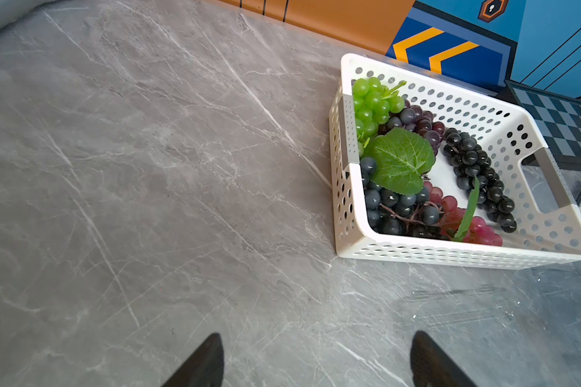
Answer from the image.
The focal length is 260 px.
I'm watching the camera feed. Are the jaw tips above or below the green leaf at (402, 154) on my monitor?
The jaw tips appear below the green leaf at (402, 154) in the photo.
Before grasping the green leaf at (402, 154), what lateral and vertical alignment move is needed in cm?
Translate 8.8 centimeters to the right and 0.7 centimeters up.
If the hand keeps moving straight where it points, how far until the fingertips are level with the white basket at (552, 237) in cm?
The white basket: 20.1 centimeters.
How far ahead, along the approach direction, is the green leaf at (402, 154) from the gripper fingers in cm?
I'd say 20.1 centimeters.
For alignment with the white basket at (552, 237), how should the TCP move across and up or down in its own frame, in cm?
Aligning the claw with the white basket at (552, 237) in the gripper frame takes 28.9 centimeters to the right and 9.2 centimeters down.
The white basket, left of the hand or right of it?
Right for the white basket.
